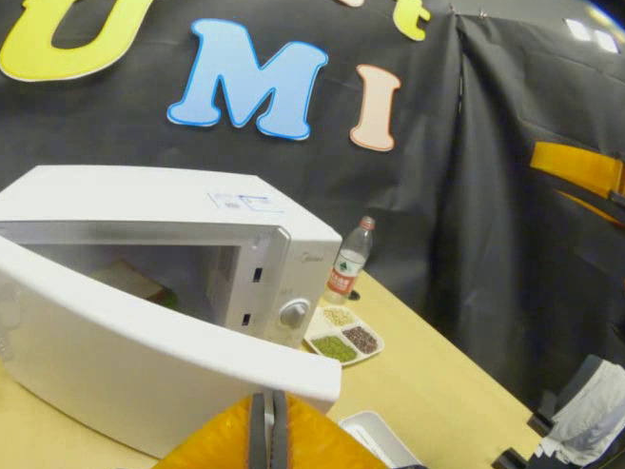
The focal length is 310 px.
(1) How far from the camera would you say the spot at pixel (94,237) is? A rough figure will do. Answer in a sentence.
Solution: It's 24 cm away.
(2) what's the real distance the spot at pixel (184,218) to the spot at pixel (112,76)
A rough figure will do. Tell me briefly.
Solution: Around 43 cm.
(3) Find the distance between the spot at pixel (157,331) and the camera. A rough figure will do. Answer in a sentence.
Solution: I'd say 13 cm.
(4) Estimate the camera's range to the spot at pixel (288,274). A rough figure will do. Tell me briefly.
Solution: Maybe 36 cm.
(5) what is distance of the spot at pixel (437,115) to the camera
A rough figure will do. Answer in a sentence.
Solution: It's about 92 cm away.
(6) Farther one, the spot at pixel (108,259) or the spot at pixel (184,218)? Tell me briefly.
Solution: The spot at pixel (108,259).
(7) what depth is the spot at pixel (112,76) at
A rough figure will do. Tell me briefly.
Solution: Looks like 42 cm.
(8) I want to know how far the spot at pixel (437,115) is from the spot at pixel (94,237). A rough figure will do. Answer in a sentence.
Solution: I'd say 105 cm.
